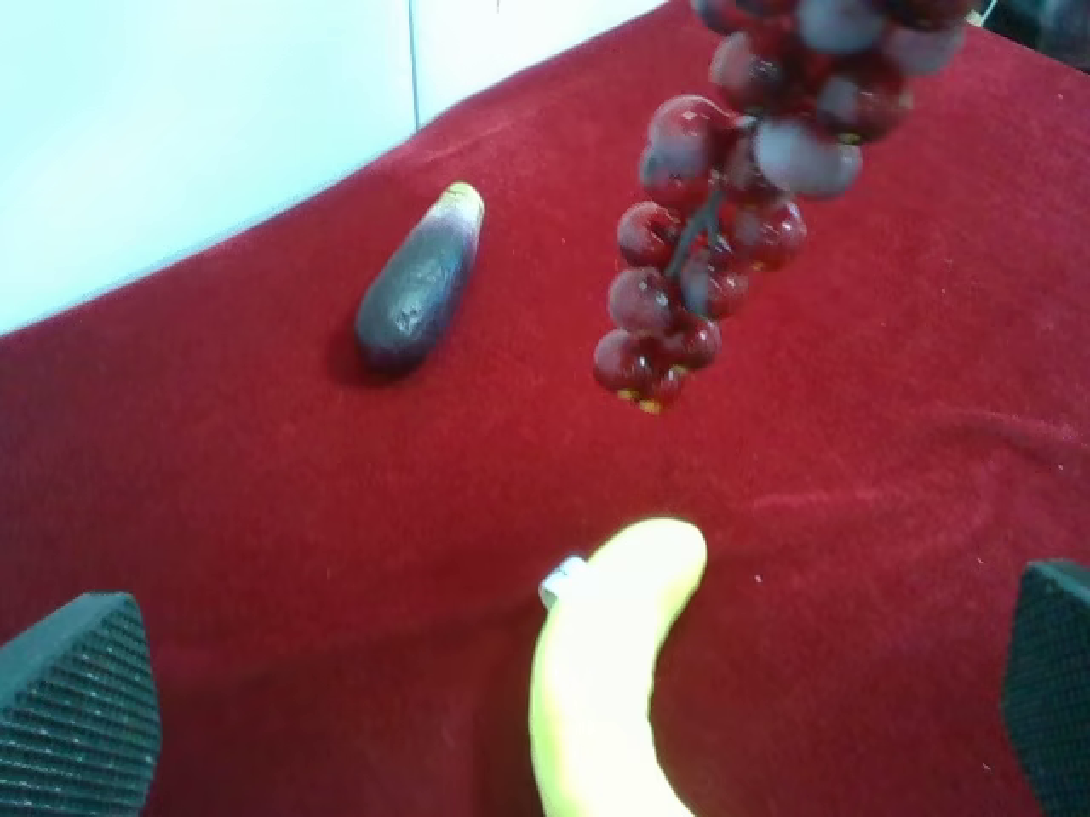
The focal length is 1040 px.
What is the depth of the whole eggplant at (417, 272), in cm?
54.7
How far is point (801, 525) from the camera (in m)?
0.485
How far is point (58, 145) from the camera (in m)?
0.529
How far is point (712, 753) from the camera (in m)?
0.407
